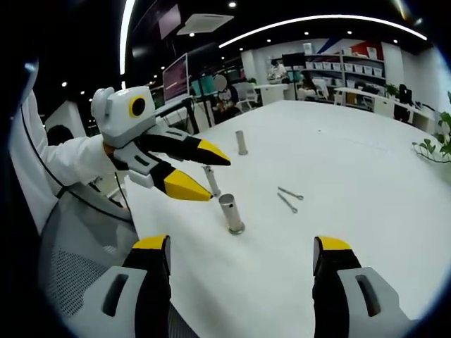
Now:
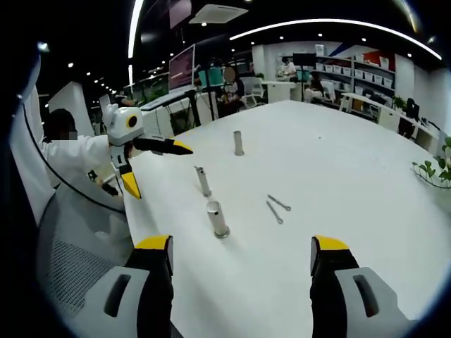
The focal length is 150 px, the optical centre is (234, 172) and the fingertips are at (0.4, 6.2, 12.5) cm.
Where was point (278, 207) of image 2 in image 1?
[290, 198]
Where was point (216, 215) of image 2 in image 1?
[231, 207]
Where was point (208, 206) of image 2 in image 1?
[220, 201]
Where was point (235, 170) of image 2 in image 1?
[242, 168]
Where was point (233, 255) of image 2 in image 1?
[250, 250]
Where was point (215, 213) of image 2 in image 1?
[229, 205]
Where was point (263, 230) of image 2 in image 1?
[278, 221]
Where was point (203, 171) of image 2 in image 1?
[210, 169]
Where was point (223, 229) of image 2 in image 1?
[238, 225]
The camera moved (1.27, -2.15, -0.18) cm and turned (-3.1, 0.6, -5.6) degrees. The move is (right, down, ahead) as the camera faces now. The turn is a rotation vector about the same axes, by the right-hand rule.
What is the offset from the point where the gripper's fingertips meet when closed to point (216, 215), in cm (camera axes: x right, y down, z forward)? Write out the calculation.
Match in image 1: (231, 207)
Lens distortion: small
With the camera's turn undone = (231, 207) rotated by (3.1, -0.6, 5.6) degrees = (226, 198)
Shift in y = 198 - 215 = -17 px
Pixels from centre = 198 - 172 = 26 px
Depth = (focal length * move down - pixels from centre * move ahead) / shift = (150 * (-2.15) - 26 * (-0.18)) / (-17) = (-322.5 - (-4.68)) / (-17) = -317.82 / (-17) = 18.7 cm
Right of the camera = (x - centre x) * depth / focal length = (216 - 234) * 18.7 / 150 = -2.2 cm
Down from the camera = (y - centre y) * depth / focal length = (215 - 172) * 18.7 / 150 = 5.4 cm
From the fingertips = (right, down, depth) - fingertips = (-2.2, 5.4, 18.7) - (0.4, 6.2, 12.5) = (-2.6, -0.8, 6.2) cm
Between the fingers? no
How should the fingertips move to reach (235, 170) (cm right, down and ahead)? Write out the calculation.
Match in image 1: (242, 168)
Lens distortion: small
With the camera's turn undone = (242, 168) rotated by (3.1, -0.6, 5.6) degrees = (241, 161)
Shift in y = 161 - 170 = -9 px, too small to triangulate
Depth by eye: about 34.9 cm
Right of the camera = (x - centre x) * depth / focal length = (235 - 234) * 34.9 / 150 = 0.2 cm
Down from the camera = (y - centre y) * depth / focal length = (170 - 172) * 34.9 / 150 = -0.5 cm
From the fingertips = (right, down, depth) - fingertips = (0.2, -0.5, 34.9) - (0.4, 6.2, 12.5) = (-0.2, -6.7, 22.4) cm
Between the fingers? no
